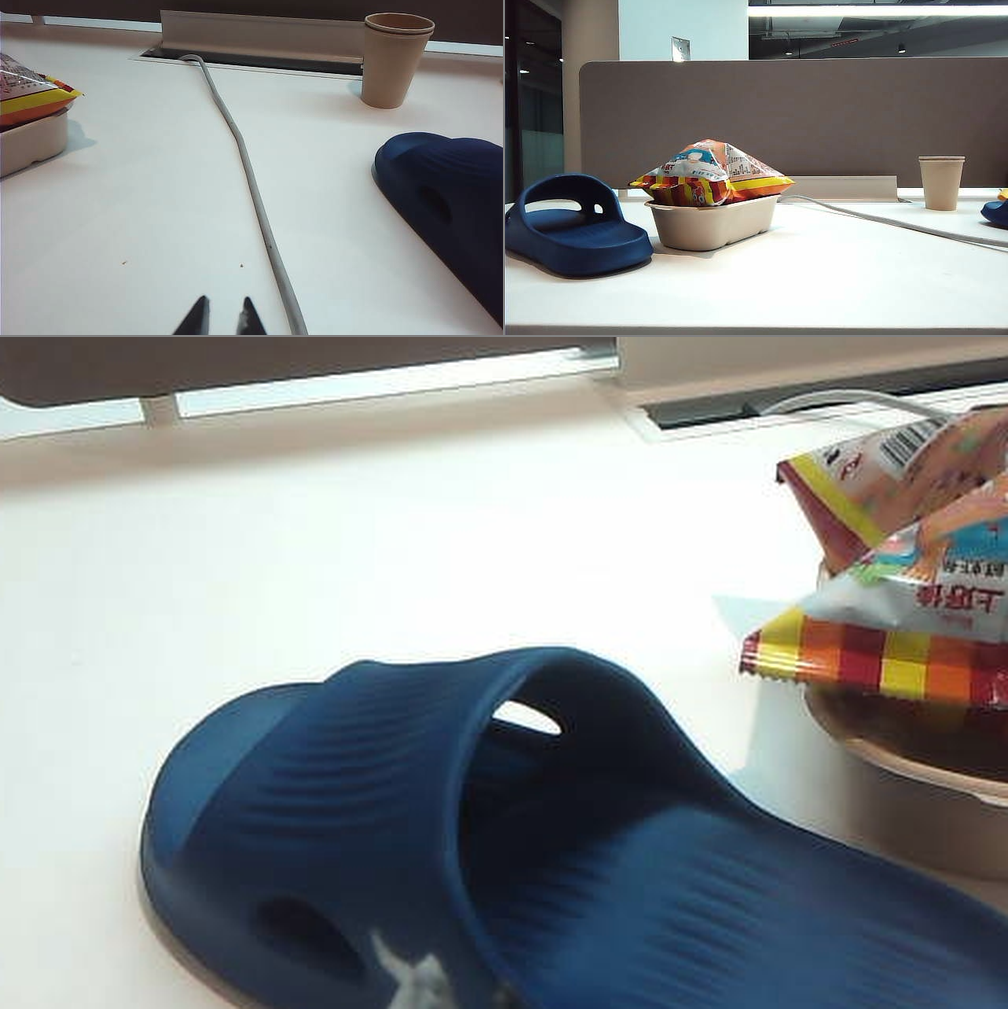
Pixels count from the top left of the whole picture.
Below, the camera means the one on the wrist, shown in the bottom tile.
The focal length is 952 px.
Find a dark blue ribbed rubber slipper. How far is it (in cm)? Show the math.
Pixel: (607, 909)
Endpoints: (146, 892), (958, 892)
Apparent span = 958 − 146 = 812 px
Real span ≈ 22.6 cm
Depth = focal length × real span / apparent span = 952 × 22.6 / 812 = 26.5 cm
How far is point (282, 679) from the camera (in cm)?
39.4
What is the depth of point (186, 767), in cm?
30.3
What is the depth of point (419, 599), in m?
0.447
